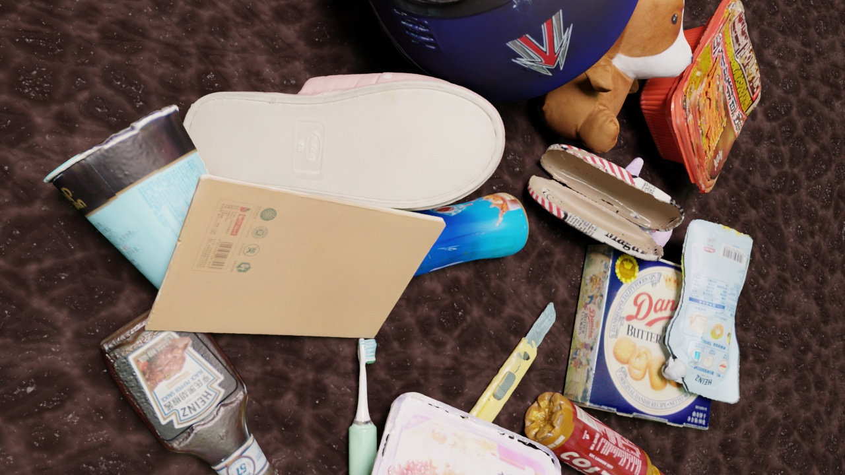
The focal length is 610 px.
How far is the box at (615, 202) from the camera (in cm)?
64.9
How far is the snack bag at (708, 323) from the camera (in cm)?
68.1
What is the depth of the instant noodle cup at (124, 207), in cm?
47.7
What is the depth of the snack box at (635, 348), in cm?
69.5
